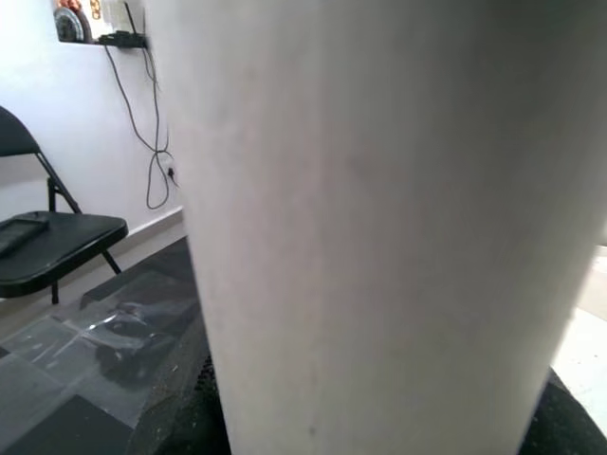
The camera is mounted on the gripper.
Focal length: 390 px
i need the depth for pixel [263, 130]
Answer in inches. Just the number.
2.0
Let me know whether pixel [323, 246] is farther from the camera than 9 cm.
No.
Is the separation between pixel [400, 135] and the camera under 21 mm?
No.
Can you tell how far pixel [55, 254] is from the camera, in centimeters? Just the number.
95.1
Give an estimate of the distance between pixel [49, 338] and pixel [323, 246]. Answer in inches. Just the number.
9.5
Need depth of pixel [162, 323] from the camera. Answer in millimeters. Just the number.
240
